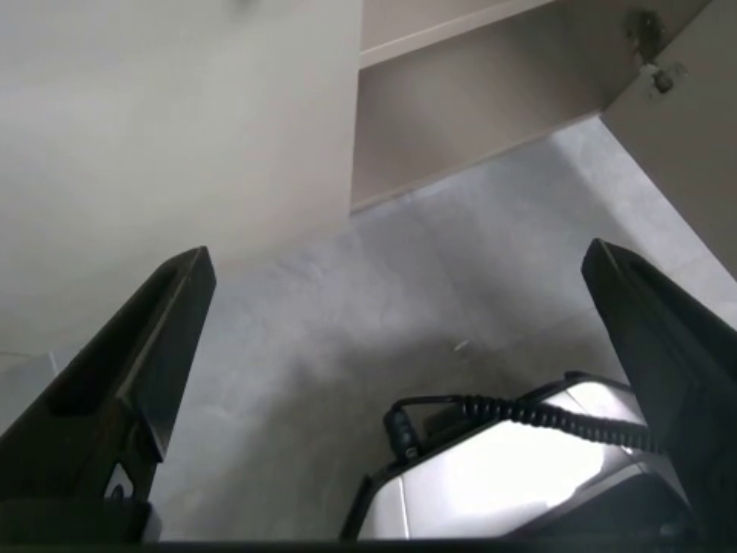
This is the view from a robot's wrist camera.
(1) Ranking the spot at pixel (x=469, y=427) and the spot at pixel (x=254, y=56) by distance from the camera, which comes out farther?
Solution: spot at pixel (x=469, y=427)
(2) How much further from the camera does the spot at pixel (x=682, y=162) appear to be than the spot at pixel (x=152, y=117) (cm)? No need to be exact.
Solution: 33
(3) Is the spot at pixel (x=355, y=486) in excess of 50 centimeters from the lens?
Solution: yes
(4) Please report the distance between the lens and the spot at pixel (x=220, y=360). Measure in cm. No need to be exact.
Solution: 68
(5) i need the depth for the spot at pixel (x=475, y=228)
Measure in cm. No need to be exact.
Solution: 74
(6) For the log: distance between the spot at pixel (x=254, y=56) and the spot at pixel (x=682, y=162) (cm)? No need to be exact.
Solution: 54
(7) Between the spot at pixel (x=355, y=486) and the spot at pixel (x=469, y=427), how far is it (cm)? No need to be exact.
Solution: 26
